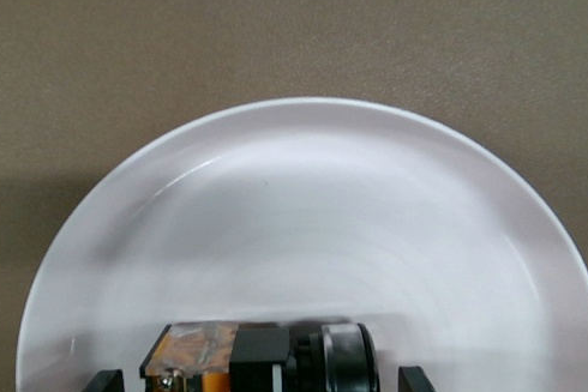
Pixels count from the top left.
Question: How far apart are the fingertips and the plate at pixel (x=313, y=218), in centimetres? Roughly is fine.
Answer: 6 centimetres.

